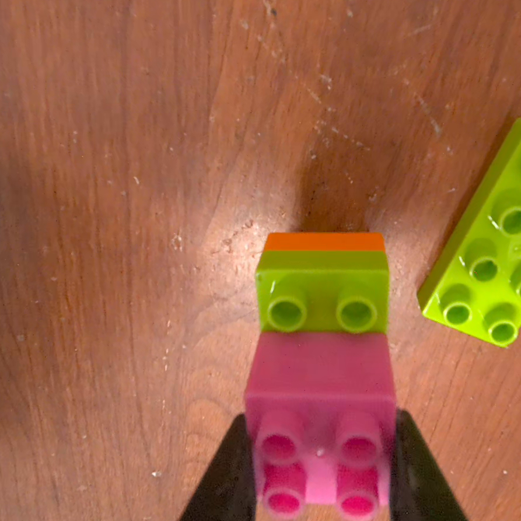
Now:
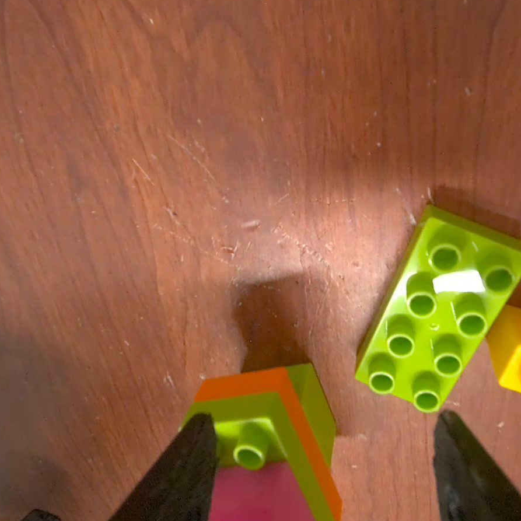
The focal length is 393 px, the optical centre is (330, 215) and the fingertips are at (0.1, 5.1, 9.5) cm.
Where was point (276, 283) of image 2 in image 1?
[368, 140]
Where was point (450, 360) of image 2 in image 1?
out of view
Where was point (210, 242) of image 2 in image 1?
[306, 65]
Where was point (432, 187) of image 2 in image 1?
out of view
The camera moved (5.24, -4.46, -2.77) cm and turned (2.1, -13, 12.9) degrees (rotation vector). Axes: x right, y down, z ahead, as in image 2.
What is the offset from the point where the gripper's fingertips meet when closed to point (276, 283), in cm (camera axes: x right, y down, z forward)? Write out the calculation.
In image 1: (368, 140)
Lens distortion: small
Corrected for the turn = (368, 140) rotated by (-2.1, 13, -12.9) degrees = (443, 135)
Parallax in x = 443 - 276 = 167 px
Pixels from centre = 443 - 330 = 113 px
Depth = (focal length × move right - pixels from centre × move ahead) / parallax = (393 × 5.24 - 113 × (-2.77)) / 167 = (2059.32 - (-313.01)) / 167 = 2372.33 / 167 = 14.2 cm
Right of the camera ≈ -2.0 cm
Down from the camera ≈ 2.3 cm
Offset = (right, down, depth) - fingertips = (-2.0, 2.3, 14.2) - (0.1, 5.1, 9.5) = (-2.1, -2.8, 4.7) cm
Is that point where the fingertips would close? no
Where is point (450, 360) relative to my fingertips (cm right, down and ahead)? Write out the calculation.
In image 1: out of view, so can't triangulate
Depth ≈ 12.6 cm
Right of the camera ≈ 3.9 cm
Down from the camera ≈ 4.4 cm
Offset = (right, down, depth) - fingertips = (3.9, 4.4, 12.6) - (0.1, 5.1, 9.5) = (3.8, -0.7, 3.1) cm
Is that point where the fingertips would close? no
